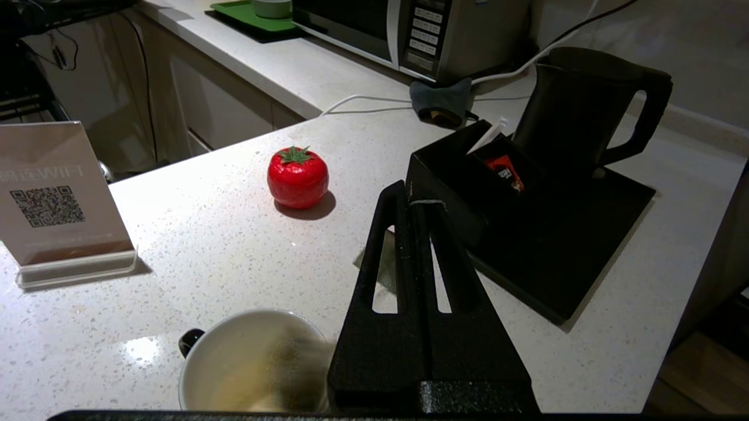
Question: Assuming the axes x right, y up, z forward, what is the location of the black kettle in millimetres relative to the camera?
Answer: 266, 171, 471

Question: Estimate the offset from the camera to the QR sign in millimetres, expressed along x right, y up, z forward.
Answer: -300, 15, 343

